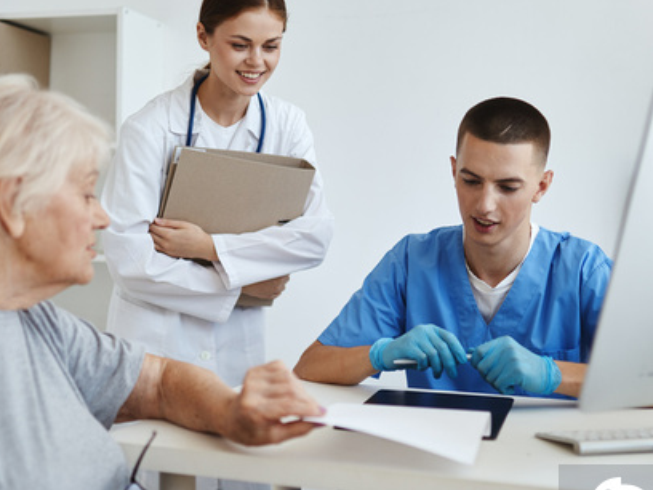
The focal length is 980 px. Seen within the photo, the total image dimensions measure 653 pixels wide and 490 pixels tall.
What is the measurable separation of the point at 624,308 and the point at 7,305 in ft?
2.21

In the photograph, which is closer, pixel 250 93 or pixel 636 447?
pixel 636 447

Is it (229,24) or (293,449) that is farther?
(229,24)

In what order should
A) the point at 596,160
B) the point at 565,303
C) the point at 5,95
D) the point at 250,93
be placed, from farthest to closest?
the point at 596,160
the point at 250,93
the point at 565,303
the point at 5,95

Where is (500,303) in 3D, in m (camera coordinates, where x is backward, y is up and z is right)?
(-1.76, -0.10, 0.31)

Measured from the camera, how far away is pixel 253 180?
1944 mm

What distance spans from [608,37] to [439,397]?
1.28 metres

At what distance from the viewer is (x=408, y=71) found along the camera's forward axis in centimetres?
257

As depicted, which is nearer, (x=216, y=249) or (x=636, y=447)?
(x=636, y=447)

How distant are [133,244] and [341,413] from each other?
2.95 feet

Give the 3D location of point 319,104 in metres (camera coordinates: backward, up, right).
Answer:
(-2.67, 0.38, -0.02)

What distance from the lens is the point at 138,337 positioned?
207 centimetres

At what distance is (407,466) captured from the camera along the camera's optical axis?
3.59 feet

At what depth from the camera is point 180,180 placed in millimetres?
1922

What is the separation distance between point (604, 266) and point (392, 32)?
3.52ft

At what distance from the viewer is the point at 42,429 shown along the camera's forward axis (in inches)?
41.7

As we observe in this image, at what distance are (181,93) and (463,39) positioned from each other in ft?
2.61

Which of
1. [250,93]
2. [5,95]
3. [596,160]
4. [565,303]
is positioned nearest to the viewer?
[5,95]

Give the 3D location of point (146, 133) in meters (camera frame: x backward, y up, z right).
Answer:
(-2.04, 0.23, -0.38)

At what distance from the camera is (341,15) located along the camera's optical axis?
2.64 m

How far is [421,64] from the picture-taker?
256 cm

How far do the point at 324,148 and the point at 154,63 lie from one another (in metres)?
0.55

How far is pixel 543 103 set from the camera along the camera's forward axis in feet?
8.02
